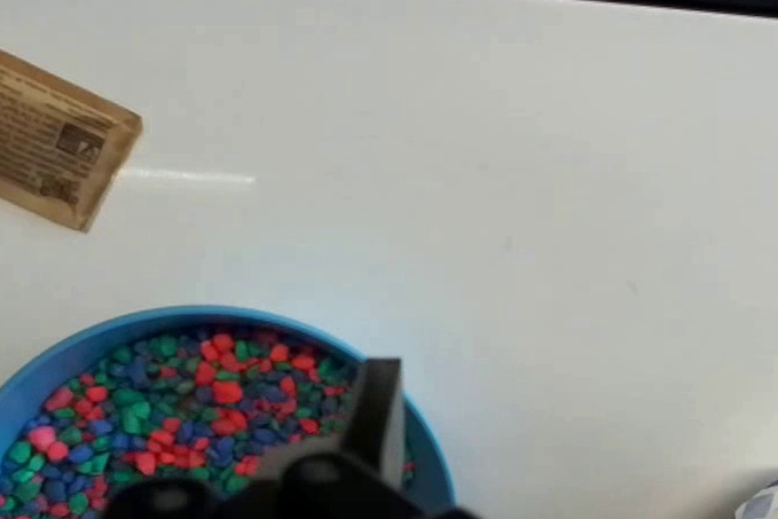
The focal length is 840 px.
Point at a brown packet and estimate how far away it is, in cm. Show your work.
Location: (36, 139)
Endpoints: (5, 199), (60, 78)
Size in the image = √((60 - 5)² + (199 - 78)²) = 133 px
Actual size ≈ 5.1 cm
Depth = focal length · actual size / size in the image = 840 · 5.1 / 133 = 32.2 cm
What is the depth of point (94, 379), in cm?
30.1
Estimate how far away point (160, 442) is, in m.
0.312
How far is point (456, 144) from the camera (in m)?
0.340
